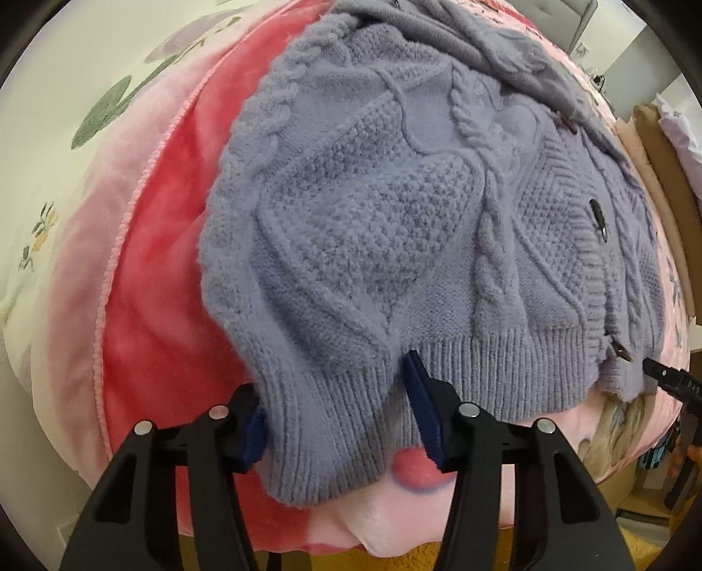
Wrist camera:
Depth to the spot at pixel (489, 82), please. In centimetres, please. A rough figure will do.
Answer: 15 cm
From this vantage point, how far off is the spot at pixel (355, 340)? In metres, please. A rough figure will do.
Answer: 0.10 m
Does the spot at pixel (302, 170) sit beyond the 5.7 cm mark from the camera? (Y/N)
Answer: Y
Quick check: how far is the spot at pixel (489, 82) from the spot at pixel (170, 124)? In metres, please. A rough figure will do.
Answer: 0.24 m
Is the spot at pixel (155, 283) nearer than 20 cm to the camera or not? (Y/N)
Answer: Y
